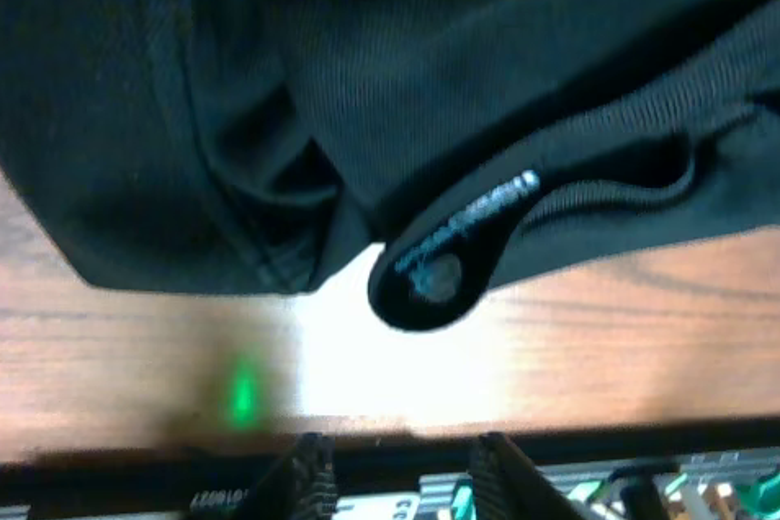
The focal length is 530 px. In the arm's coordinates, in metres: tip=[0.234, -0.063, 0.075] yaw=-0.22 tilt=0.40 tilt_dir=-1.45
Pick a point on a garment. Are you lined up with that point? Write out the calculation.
Garment: pixel (522, 125)
Spot straight below the gripper: (366, 204)
Offset right in the picture ~ 0.041 m
Offset up in the picture ~ 0.020 m
Picture right, in the arm's axes = (cos(yaw), sin(yaw)) = (cos(-0.22), sin(-0.22)) = (0.976, -0.218)
Picture up, in the arm's axes = (-sin(yaw), cos(yaw)) = (0.218, 0.976)
Move = offset right * picture right + offset up * picture up = 0.041 * (0.976, -0.218) + 0.020 * (0.218, 0.976) = (0.044, 0.011) m
New position = tip + move = (0.234, -0.063) + (0.044, 0.011) = (0.278, -0.052) m
Length of the move = sqrt(0.044**2 + 0.011**2) = 0.045 m
Lined up (within 0.02 m)? 0.045 >= 0.02, so no
